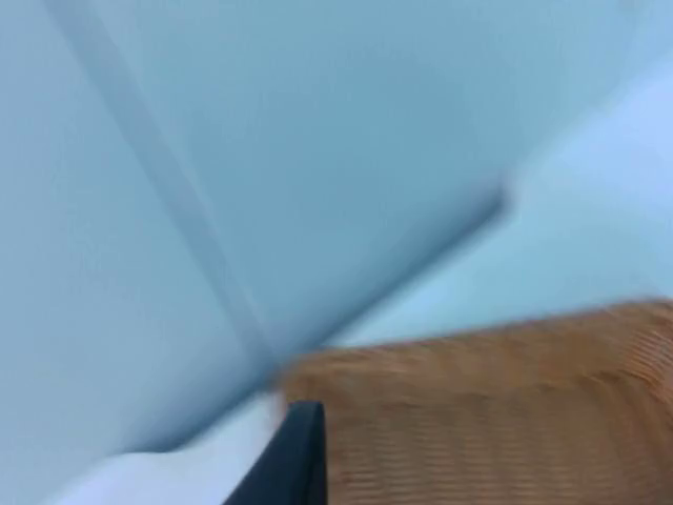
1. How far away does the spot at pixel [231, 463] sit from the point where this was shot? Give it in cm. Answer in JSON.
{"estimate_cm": 45.9}
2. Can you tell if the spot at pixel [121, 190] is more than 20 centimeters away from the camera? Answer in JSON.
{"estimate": true}
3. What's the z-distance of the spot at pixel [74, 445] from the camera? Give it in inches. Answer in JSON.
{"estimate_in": 18.1}
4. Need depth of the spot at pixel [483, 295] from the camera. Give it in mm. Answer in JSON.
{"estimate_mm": 516}
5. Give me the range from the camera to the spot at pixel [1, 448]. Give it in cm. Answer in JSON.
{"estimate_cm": 41.9}
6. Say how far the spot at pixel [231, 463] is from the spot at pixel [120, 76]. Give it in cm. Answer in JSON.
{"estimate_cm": 27.9}
